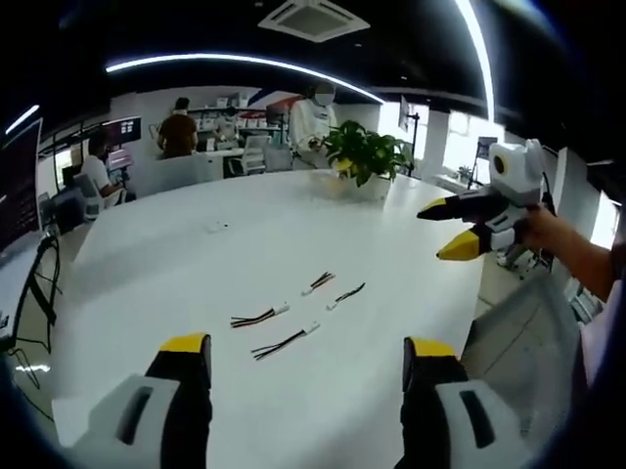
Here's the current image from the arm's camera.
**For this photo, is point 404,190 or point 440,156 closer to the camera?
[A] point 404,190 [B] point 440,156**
[A] point 404,190

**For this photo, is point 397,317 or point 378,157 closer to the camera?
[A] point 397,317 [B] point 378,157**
[A] point 397,317

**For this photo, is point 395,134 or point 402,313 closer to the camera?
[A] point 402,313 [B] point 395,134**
[A] point 402,313

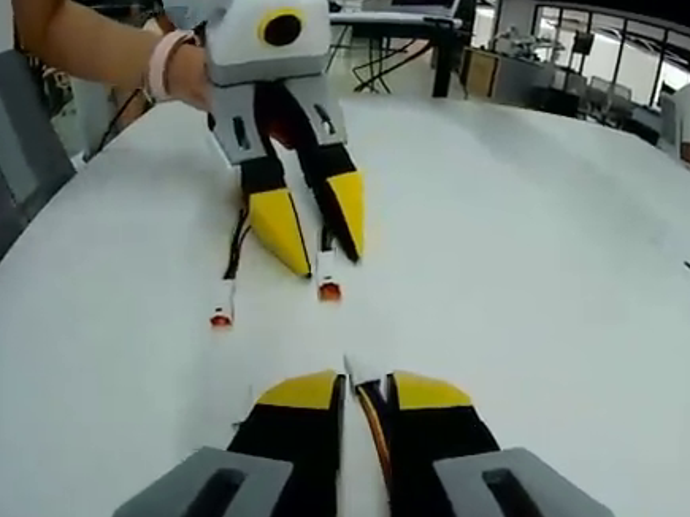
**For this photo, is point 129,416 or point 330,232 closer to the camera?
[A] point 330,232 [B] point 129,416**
[B] point 129,416

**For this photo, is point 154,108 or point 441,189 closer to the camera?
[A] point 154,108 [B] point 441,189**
[B] point 441,189

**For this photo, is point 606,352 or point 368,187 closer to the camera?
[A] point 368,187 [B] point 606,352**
[B] point 606,352

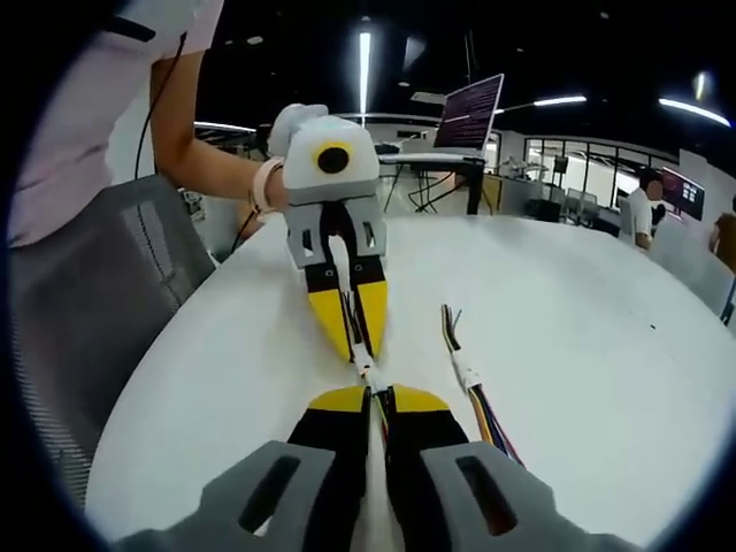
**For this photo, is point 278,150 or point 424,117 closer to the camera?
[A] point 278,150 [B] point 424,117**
[A] point 278,150

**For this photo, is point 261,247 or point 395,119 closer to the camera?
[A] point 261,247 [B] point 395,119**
[A] point 261,247

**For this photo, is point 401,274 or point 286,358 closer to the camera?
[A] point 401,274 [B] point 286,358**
[B] point 286,358

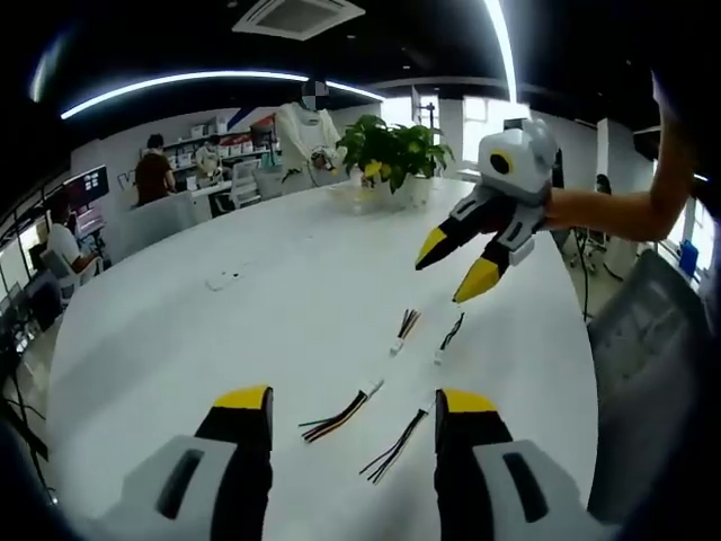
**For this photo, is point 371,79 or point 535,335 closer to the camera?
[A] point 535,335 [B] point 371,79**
[A] point 535,335

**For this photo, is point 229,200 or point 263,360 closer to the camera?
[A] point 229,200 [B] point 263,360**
[B] point 263,360

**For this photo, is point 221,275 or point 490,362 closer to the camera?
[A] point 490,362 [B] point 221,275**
[A] point 490,362

